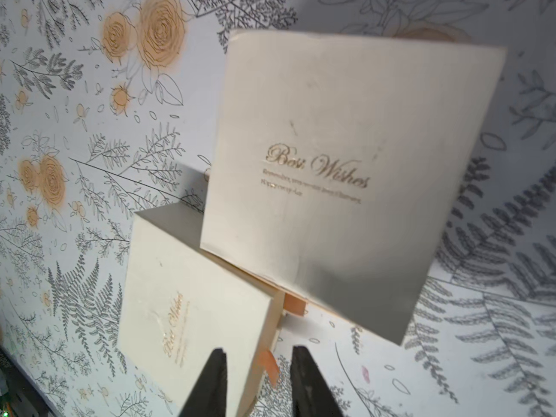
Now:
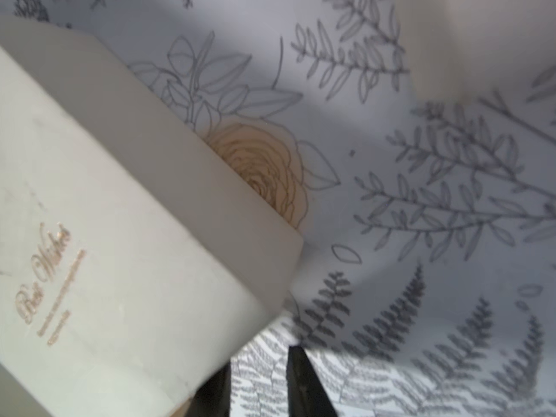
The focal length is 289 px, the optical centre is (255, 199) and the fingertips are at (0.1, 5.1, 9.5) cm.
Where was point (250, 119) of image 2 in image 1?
[435, 24]
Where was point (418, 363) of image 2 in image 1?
[539, 247]
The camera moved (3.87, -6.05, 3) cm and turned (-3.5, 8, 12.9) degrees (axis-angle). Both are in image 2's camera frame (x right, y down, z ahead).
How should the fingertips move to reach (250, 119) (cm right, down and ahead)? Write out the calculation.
In image 1: (435, 24)
Lens distortion: small, but non-square pixels can throw off triangulation
Depth by eye ~ 8.5 cm
Right of the camera ~ -0.1 cm
Down from the camera ~ -2.2 cm
Offset = (right, down, depth) - fingertips = (-0.1, -2.2, 8.5) - (0.1, 5.1, 9.5) = (-0.2, -7.3, -1.0) cm
Between the fingers? no
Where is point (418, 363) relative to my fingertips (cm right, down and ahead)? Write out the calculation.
In image 1: (539, 247)
Lens distortion: small
With the camera's turn undone = (539, 247) rotated by (3.5, -8, -12.9) degrees = (470, 172)
Shift in y = 172 - 363 = -191 px
Pixels from centre = 172 - 199 = -27 px
Depth = (focal length * move down - pixels from centre * move ahead) / shift = (289 * (-6.05) - (-27) * 3) / (-191) = (-1748.45 - (-81)) / (-191) = -1667.45 / (-191) = 8.7 cm
Right of the camera ~ 4.9 cm
Down from the camera ~ 4.6 cm
Offset = (right, down, depth) - fingertips = (4.9, 4.6, 8.7) - (0.1, 5.1, 9.5) = (4.8, -0.5, -0.8) cm
Between the fingers? maybe
